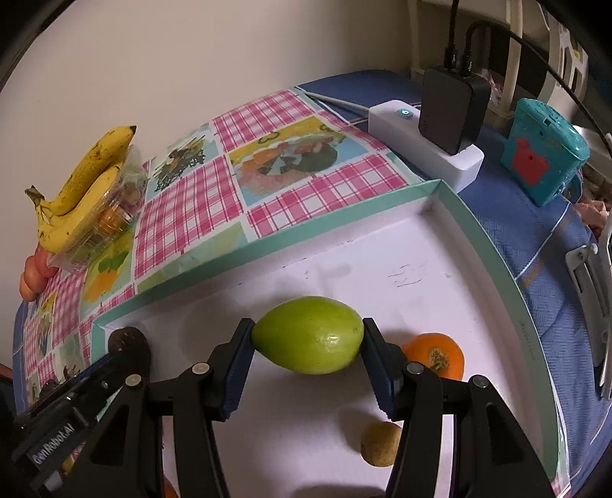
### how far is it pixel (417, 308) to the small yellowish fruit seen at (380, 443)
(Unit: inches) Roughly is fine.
about 3 inches

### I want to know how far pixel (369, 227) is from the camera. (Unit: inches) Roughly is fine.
about 6 inches

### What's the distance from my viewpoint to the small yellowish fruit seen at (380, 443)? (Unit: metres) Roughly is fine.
about 0.08 metres

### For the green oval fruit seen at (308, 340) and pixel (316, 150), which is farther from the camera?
pixel (316, 150)

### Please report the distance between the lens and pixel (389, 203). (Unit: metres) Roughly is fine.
about 0.13 metres

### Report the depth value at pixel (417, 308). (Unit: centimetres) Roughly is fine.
about 12 centimetres

